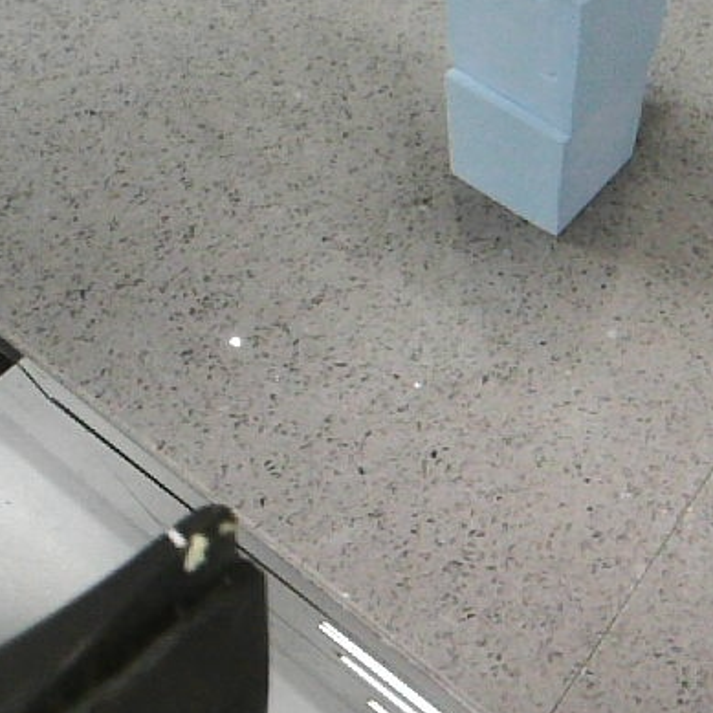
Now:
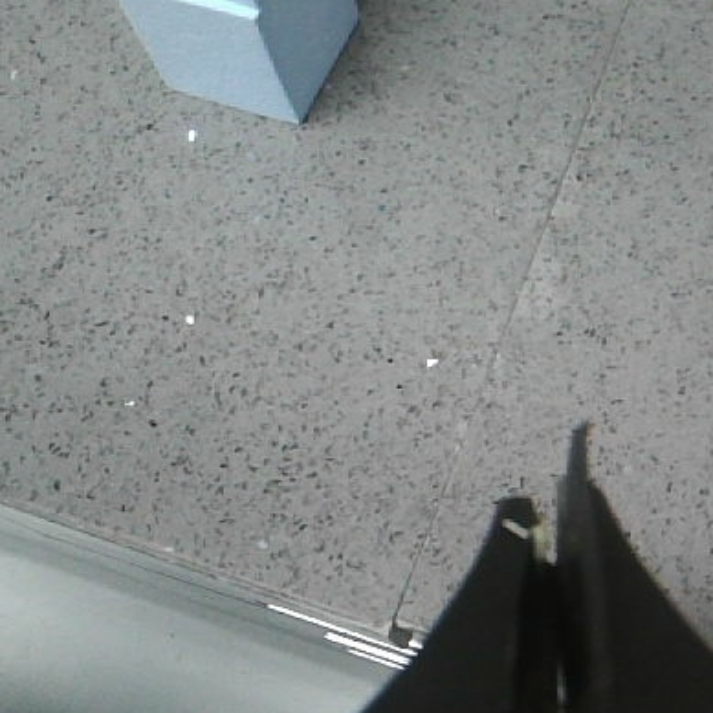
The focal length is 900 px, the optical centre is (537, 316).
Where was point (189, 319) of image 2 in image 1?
[417, 384]
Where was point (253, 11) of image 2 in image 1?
[564, 136]
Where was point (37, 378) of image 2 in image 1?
[272, 397]
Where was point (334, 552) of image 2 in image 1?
[494, 651]
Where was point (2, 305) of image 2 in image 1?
[259, 321]
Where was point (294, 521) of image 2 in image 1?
[464, 607]
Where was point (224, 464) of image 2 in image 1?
[414, 530]
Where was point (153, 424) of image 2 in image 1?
[361, 471]
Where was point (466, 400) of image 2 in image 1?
[650, 543]
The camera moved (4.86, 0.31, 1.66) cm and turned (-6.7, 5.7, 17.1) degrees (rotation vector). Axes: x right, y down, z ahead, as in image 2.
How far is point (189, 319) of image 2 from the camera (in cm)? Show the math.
Same point in image 1: (417, 384)
Lens distortion: small
With the camera's turn undone = (417, 384) rotated by (6.7, -5.7, -17.1) degrees = (336, 326)
Disparity in x = 336 - 189 = 147 px
Pixels from centre = 336 - 537 = -201 px
Depth = (focal length * move right - pixels from centre * move ahead) / disparity = (900 * 4.86 - (-201) * 1.66) / 147 = (4374 - (-333.66)) / 147 = 4707.66 / 147 = 32.0 cm
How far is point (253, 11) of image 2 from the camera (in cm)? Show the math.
Same point in image 1: (564, 136)
Lens distortion: small
With the camera's turn undone = (564, 136) rotated by (6.7, -5.7, -17.1) degrees = (403, 37)
Disparity in x = 403 - 253 = 150 px
Pixels from centre = 403 - 537 = -134 px
Depth = (focal length * move right - pixels from centre * move ahead) / disparity = (900 * 4.86 - (-134) * 1.66) / 150 = (4374 - (-222.44)) / 150 = 4596.44 / 150 = 30.6 cm
